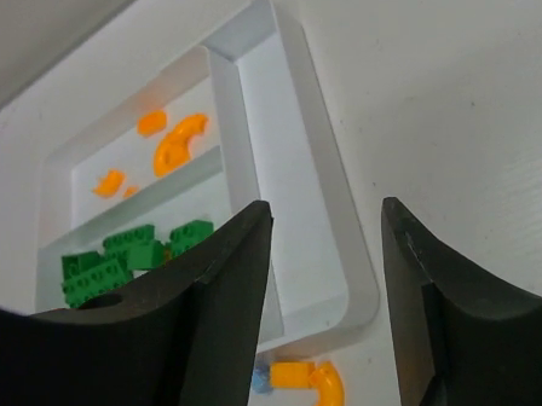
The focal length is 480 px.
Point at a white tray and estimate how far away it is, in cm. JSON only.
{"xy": [265, 146], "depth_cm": 39.9}
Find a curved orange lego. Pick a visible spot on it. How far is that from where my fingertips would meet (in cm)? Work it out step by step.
Where the fingertips would meet: at (325, 209), depth ~ 14.9 cm
Curved orange lego: at (172, 152), depth ~ 44.5 cm
Forward = object depth - fingertip depth = 44.5 - 14.9 = 29.6 cm
Right of the fingertips ~ -15.4 cm
Down from the fingertips ~ -1.4 cm
Distance = sqrt(forward**2 + right**2 + down**2) = sqrt(29.6**2 + (-15.4)**2 + (-1.4)**2) = 33.4 cm
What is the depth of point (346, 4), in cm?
39.9
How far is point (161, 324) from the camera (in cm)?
6.1
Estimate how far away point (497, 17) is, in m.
0.326
